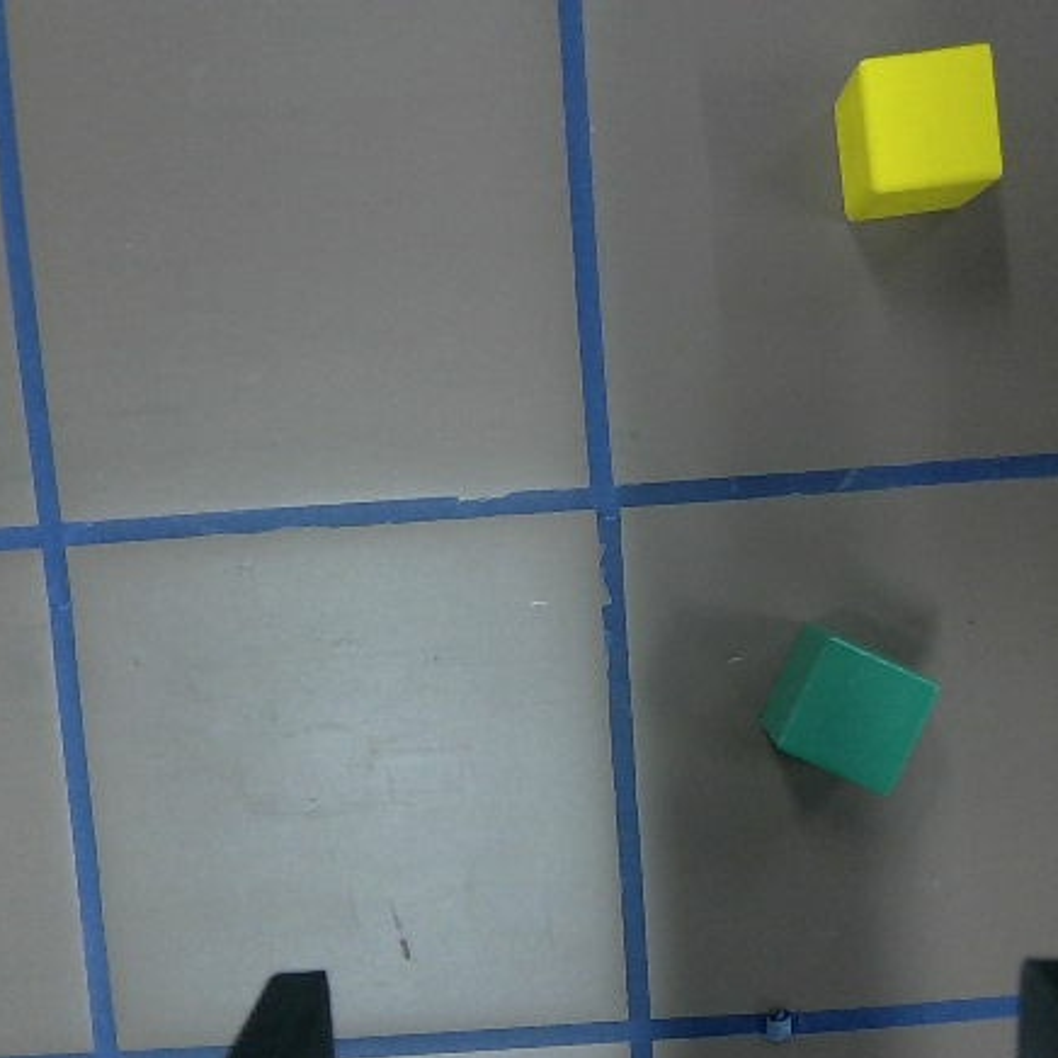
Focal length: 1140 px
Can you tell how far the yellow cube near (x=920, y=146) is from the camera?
About 417 mm
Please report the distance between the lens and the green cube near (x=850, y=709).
About 441 mm
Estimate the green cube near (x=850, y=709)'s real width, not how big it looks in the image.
About 60 mm
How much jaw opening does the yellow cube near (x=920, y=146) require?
About 59 mm
